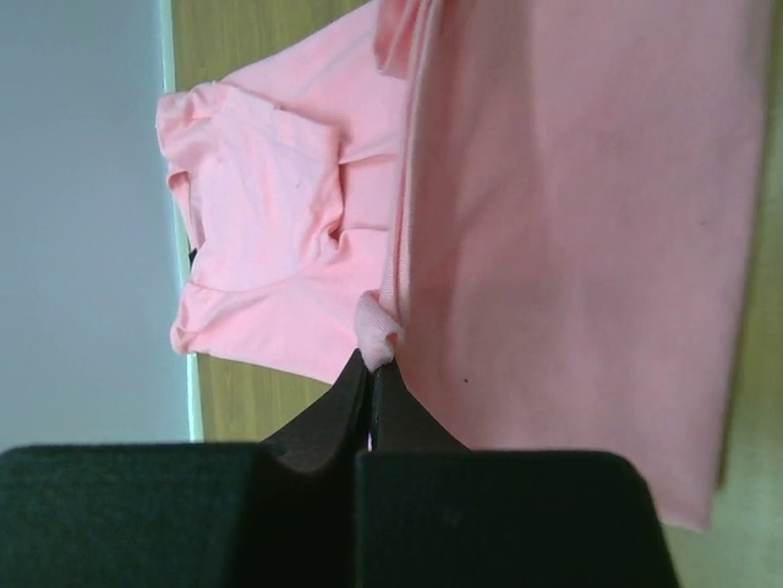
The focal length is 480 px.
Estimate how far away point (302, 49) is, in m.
0.330
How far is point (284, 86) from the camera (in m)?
0.348
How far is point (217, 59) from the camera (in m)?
0.418
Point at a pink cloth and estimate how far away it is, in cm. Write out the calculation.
Position in the image: (278, 150)
Endpoints: (249, 362), (287, 49)
Size in pixels = √((287 − 249)² + (362 − 49)²) = 315 px
Physical size ≈ 24.7 cm
Distance from the camera = focal length × physical size ÷ size in pixels = 480 × 24.7 ÷ 315 = 37.6 cm
